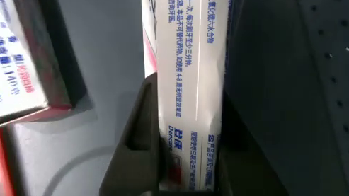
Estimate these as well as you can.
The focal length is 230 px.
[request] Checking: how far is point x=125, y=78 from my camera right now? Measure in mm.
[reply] 194
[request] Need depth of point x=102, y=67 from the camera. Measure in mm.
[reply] 189
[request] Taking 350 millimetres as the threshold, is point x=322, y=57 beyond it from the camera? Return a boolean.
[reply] False
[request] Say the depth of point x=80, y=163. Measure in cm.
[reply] 18.2
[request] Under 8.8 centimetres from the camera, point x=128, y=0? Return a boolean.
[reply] False
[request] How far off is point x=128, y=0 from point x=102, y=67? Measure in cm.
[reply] 6.5
